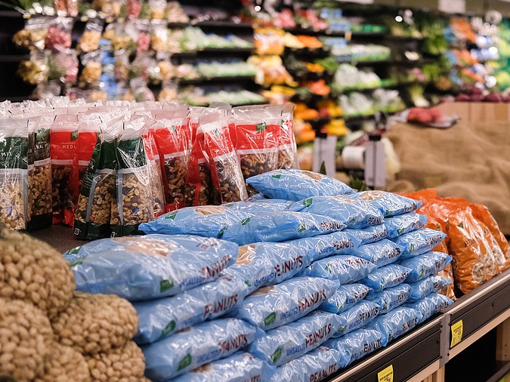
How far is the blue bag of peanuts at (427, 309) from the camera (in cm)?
226.4
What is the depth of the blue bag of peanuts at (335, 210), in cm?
208.2
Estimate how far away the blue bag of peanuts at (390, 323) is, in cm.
208.4
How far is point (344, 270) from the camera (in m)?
1.931
